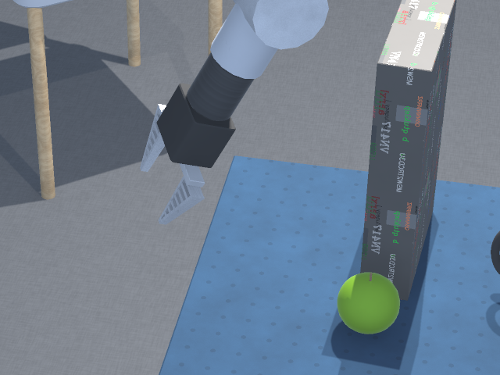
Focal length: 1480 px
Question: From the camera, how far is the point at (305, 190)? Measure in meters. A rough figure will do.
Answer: 1.8 meters.

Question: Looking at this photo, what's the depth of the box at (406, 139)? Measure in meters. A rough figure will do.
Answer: 1.5 meters.

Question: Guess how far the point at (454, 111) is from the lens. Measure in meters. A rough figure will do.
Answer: 3.3 meters.

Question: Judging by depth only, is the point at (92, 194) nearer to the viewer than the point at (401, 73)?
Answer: No.

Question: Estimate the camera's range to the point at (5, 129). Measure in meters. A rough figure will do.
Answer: 3.2 meters.

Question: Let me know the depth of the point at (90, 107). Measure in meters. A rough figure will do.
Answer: 3.2 meters.

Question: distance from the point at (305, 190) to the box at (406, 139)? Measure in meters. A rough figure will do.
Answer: 0.3 meters.

